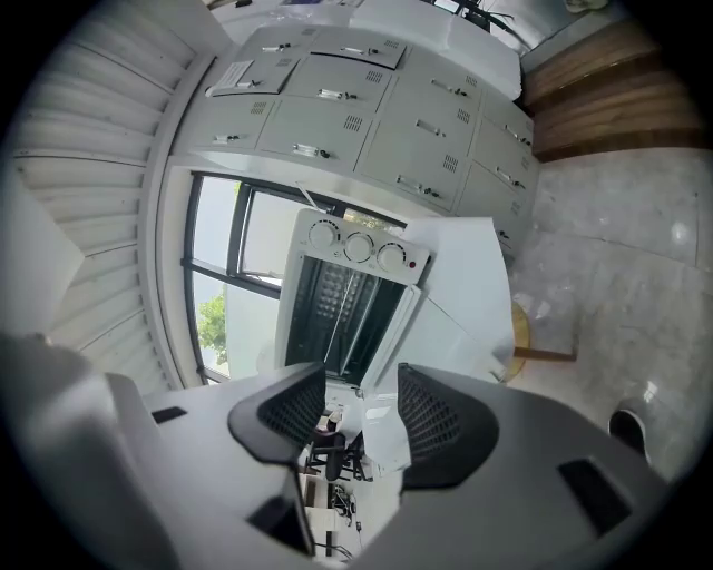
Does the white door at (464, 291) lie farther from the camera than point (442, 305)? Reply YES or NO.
NO

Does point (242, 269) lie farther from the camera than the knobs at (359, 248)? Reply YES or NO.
YES

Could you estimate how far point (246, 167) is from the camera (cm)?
78.3 cm

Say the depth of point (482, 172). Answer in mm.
610 mm

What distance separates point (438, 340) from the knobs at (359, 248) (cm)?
19.9 cm

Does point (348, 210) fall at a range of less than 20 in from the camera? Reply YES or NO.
NO

